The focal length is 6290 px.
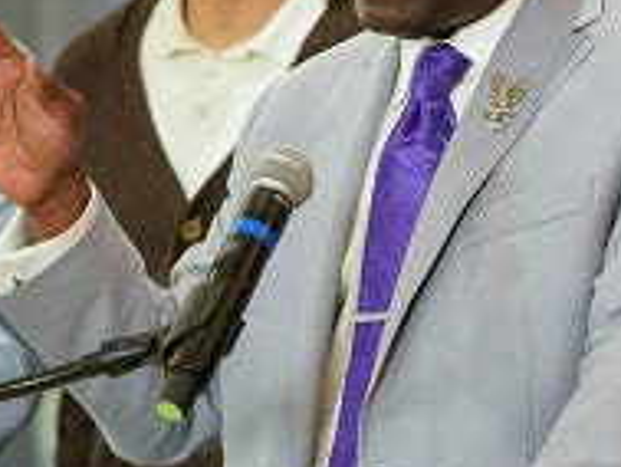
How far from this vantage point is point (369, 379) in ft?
19.8

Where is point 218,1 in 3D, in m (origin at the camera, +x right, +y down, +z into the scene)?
(-0.14, -0.35, 9.53)

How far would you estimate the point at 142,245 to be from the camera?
29.7 ft

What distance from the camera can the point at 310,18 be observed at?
30.9ft

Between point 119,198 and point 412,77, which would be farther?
point 119,198

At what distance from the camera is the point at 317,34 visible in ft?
30.4

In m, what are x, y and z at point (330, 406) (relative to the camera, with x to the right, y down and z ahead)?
(0.02, 0.17, 6.18)

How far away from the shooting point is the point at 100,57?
9.58 m

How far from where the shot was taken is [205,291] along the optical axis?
543 cm

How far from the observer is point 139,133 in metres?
9.29

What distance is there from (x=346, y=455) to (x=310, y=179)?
0.44m

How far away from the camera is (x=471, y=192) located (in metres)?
6.04

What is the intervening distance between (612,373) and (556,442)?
0.13 metres

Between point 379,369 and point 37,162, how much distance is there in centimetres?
39

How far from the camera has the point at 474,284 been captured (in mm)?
5997

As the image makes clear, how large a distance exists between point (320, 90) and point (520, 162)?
495mm

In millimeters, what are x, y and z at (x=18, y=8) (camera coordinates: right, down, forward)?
(-627, -483, 13538)

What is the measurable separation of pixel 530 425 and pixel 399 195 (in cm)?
35

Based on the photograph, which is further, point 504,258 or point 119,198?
point 119,198

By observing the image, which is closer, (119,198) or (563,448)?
(563,448)

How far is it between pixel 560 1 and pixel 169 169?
2968 millimetres
